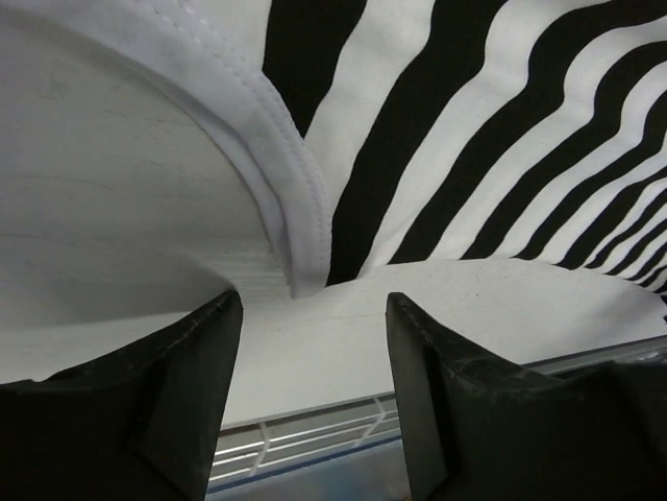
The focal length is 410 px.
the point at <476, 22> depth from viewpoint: 10.4 cm
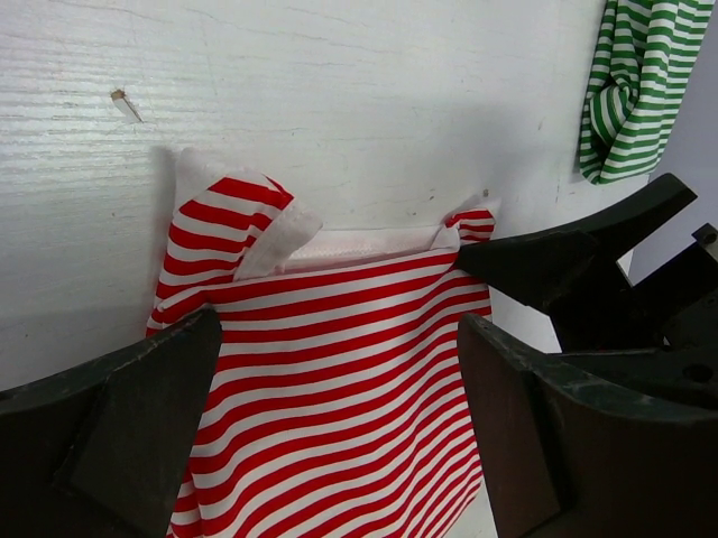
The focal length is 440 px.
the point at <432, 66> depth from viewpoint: 20.6 cm
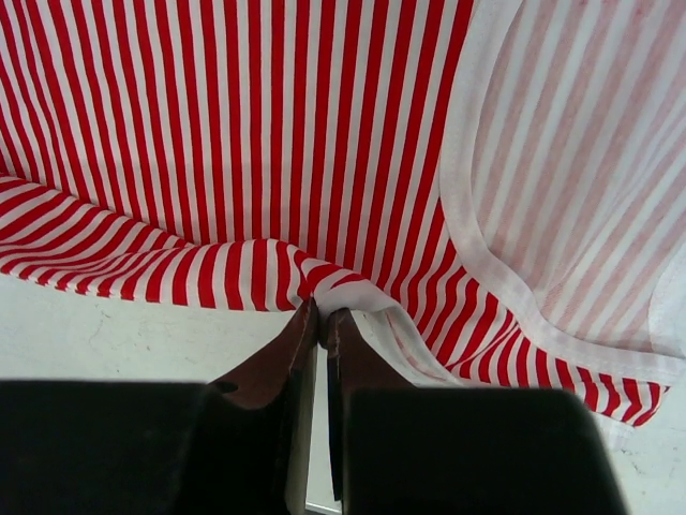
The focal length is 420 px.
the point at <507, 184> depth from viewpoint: 17.1 cm
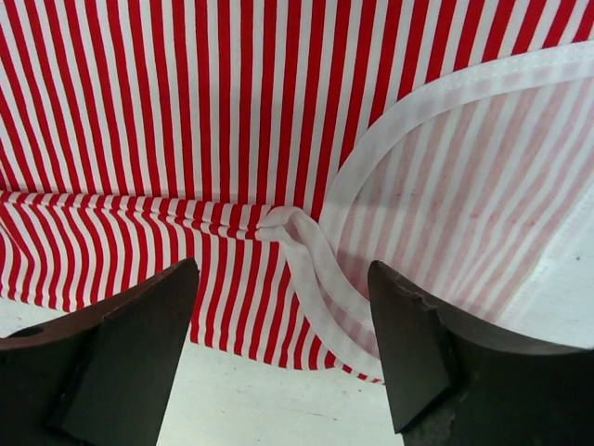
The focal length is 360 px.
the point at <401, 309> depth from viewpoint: 10.3 cm
